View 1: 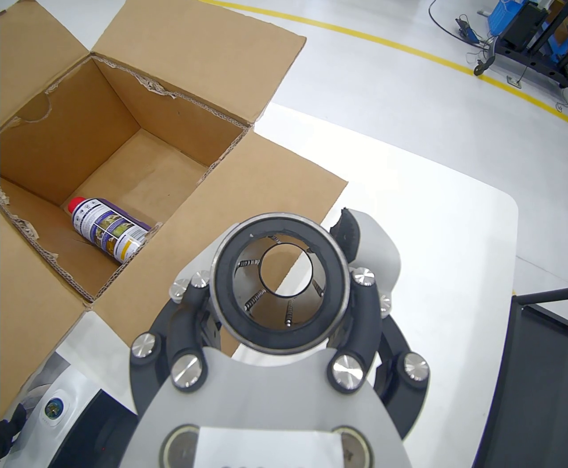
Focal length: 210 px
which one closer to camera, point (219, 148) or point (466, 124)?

point (219, 148)

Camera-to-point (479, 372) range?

approx. 281 millimetres

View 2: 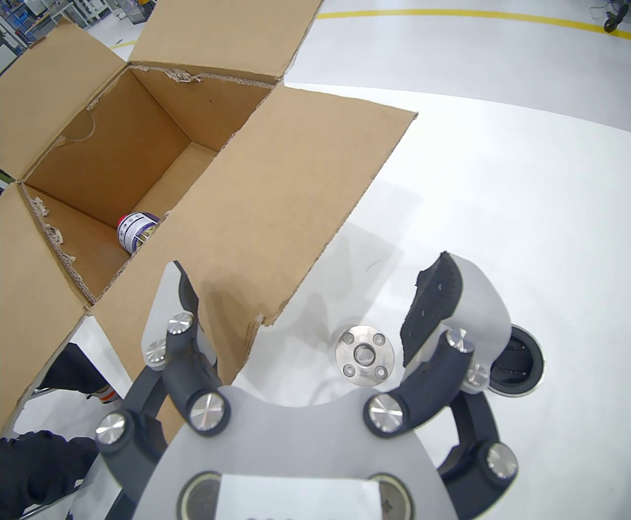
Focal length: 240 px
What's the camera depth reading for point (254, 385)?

approx. 271 millimetres

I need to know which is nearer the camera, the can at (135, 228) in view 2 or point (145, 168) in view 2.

the can at (135, 228) in view 2

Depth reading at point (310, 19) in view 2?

approx. 183 millimetres

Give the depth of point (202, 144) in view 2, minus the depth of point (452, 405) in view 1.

164 millimetres

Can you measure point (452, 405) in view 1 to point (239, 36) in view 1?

approx. 570 millimetres

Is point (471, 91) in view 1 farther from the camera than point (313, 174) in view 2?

yes

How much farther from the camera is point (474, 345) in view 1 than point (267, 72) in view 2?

98 millimetres

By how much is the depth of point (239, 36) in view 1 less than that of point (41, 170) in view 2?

61 millimetres

